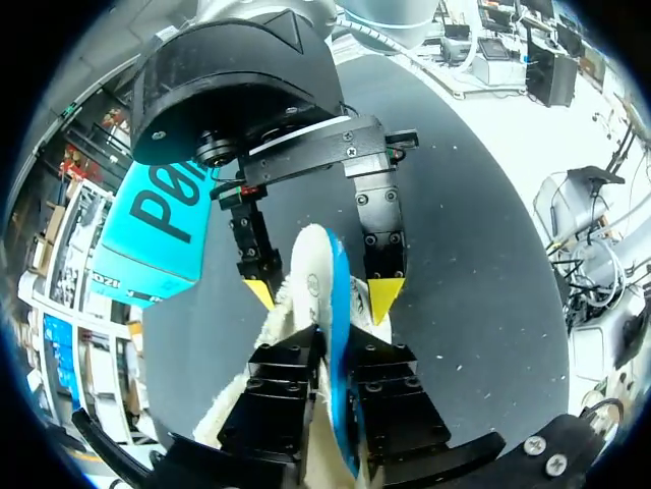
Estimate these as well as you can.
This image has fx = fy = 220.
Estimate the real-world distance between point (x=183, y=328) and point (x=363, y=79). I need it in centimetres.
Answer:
approximately 48.5 cm
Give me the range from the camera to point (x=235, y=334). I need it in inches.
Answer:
approximately 7.8 in
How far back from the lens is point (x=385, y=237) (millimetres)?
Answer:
approximately 100 mm
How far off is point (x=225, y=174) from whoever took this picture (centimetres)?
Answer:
approximately 32.2 cm
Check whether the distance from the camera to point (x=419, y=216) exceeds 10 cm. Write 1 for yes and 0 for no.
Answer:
1
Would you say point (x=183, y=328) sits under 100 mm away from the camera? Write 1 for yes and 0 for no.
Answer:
0
